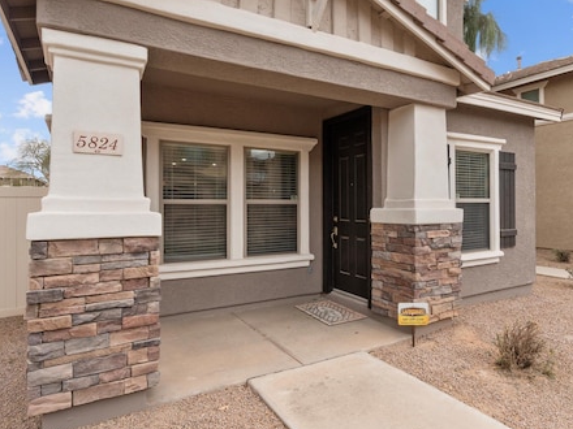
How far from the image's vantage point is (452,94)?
4339 mm

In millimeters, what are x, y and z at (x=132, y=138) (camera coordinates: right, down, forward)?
(-1121, -564, 2712)

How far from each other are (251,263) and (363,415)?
8.91 feet

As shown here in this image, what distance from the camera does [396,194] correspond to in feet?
14.5

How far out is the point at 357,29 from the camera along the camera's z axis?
364cm

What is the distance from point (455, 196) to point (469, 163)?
2.23ft

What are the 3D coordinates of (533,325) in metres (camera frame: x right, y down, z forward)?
(2.52, 1.13, 3.63)

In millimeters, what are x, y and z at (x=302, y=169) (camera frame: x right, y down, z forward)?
(262, -685, 5459)

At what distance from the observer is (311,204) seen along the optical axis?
5572 mm

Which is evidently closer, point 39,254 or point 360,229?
point 39,254

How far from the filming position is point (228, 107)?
490 cm

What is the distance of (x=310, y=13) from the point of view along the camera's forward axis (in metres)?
3.33

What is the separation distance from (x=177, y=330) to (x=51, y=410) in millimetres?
1927

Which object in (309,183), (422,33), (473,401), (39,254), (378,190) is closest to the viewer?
(39,254)

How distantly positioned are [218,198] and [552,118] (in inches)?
237

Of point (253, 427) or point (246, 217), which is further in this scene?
point (246, 217)

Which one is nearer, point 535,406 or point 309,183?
point 535,406

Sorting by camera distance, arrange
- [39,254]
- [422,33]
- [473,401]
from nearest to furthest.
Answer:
[39,254]
[473,401]
[422,33]

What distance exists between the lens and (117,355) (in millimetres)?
2686

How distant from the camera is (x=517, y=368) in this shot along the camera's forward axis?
11.1 feet

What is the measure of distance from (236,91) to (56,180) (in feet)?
8.85

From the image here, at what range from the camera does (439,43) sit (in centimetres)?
387

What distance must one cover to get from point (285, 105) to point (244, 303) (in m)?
2.89
